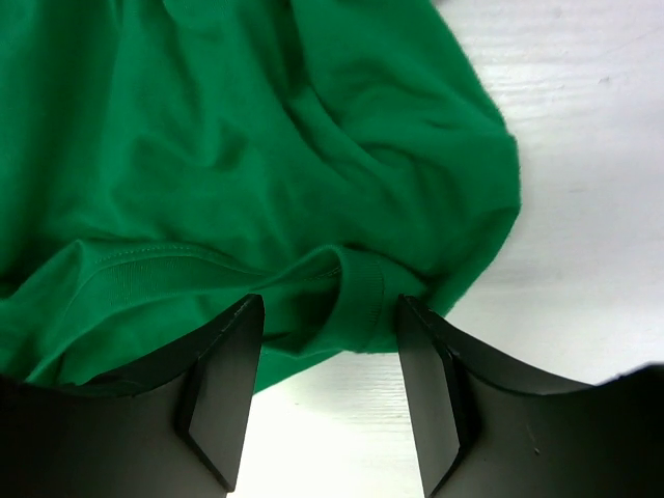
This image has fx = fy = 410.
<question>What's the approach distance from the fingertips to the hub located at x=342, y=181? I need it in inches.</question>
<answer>Not in frame.</answer>
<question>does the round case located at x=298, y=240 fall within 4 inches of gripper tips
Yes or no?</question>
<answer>Not found.</answer>
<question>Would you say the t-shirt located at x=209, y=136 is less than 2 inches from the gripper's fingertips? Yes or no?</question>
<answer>No.</answer>
